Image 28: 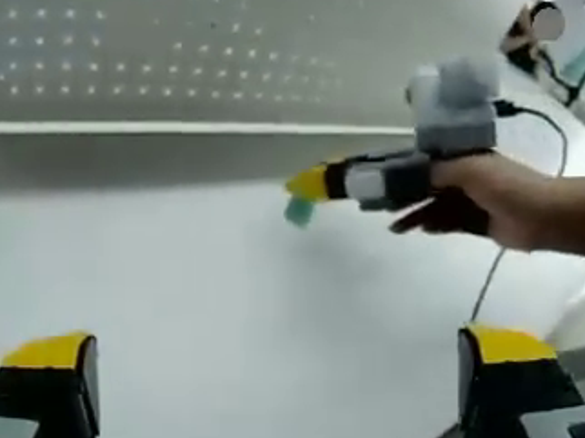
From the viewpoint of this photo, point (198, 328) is 273 millimetres away.
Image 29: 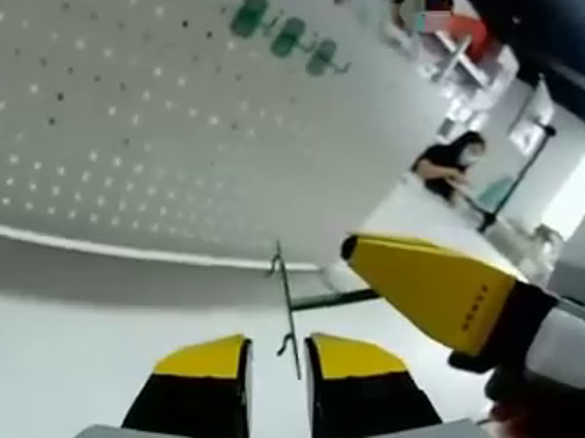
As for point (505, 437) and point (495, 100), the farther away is point (495, 100).
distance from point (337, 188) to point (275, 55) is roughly 249 millimetres
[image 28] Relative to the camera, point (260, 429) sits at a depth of 239 millimetres.
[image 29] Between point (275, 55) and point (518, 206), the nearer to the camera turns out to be point (275, 55).
